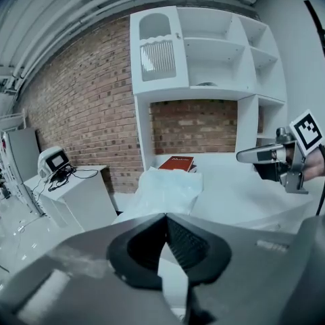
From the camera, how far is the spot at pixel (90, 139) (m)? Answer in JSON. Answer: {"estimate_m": 0.939}
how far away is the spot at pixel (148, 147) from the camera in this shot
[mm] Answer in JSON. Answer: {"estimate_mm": 710}
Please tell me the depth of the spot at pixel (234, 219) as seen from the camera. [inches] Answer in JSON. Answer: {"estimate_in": 12.0}
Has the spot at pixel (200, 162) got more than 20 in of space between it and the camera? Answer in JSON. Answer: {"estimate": true}
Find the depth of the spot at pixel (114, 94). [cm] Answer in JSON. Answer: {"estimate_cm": 74.9}
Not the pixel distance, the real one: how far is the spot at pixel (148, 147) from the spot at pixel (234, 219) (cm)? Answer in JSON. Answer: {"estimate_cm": 63.1}
